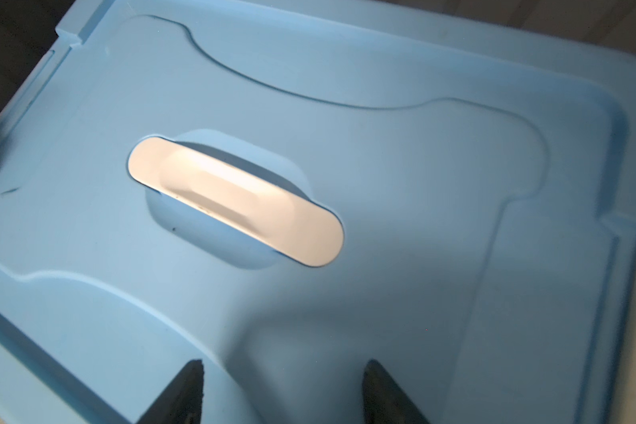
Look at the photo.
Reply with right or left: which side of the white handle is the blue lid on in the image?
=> Right
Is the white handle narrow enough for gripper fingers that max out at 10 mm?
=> Nope
